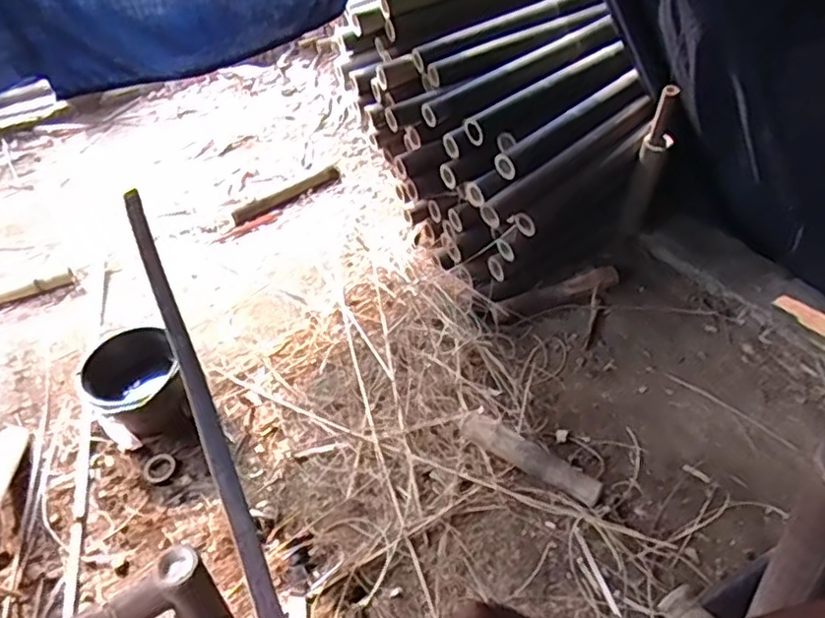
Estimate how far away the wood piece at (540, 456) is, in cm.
164.9
